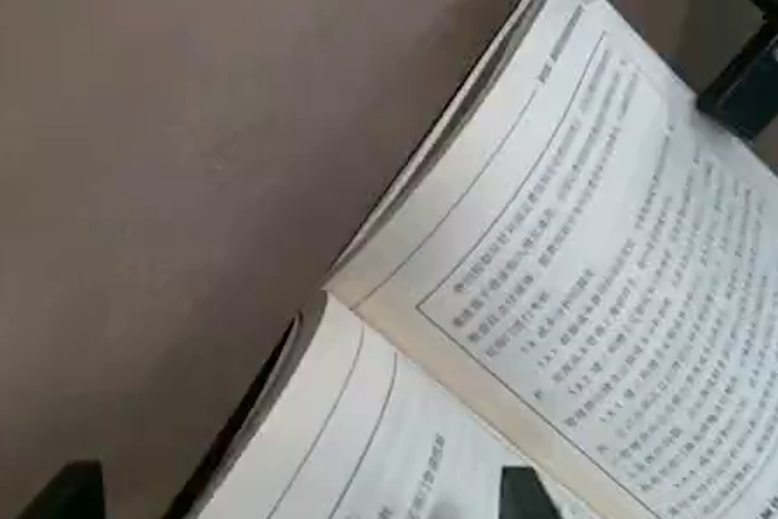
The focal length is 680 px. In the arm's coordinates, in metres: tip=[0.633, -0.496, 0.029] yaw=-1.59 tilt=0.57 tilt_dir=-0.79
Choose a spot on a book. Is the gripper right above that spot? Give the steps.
Book: pixel (619, 299)
Where the gripper would land: (306, 476)
Error right in the picture ~ 0.097 m
Error up in the picture ~ 0.049 m
Picture right, in the arm's axes = (cos(yaw), sin(yaw)) = (cos(-1.59), sin(-1.59)) = (-0.019, -1.000)
Picture up, in the arm's axes = (-sin(yaw), cos(yaw)) = (1.000, -0.019)
Move = error right * picture right + error up * picture up = 0.097 * (-0.019, -1.000) + 0.049 * (1.000, -0.019) = (0.047, -0.098) m
Goal = tip + move = (0.633, -0.496) + (0.047, -0.098) = (0.680, -0.594) m
Distance to move = sqrt(0.047**2 + (-0.098)**2) = 0.109 m
Lined up (within 0.02 m)? 0.109 >= 0.02, so no
